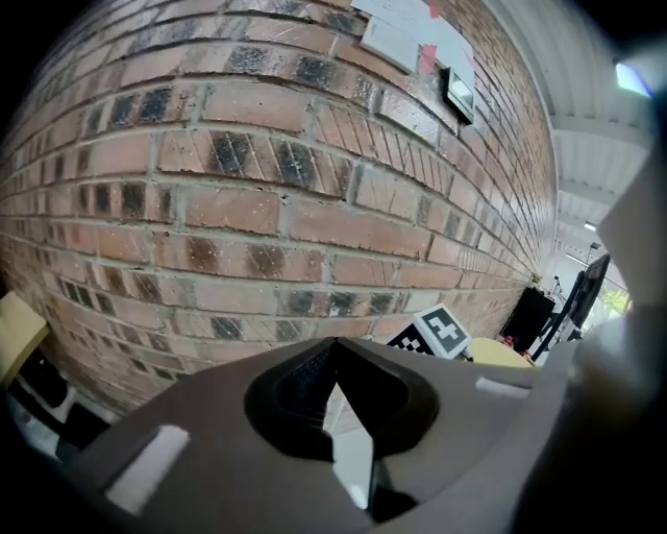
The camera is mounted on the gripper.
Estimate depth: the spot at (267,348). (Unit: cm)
approx. 24.9 cm
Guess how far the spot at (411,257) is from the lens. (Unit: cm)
approx. 26.3 cm
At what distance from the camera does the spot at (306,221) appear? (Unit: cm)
approx. 18.8 cm
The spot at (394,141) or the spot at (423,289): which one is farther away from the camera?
the spot at (423,289)
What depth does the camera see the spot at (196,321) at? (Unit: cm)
approx. 18.9 cm
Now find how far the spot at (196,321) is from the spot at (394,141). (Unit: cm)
approx. 39.0 cm
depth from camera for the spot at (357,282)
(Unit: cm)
approx. 24.9 cm
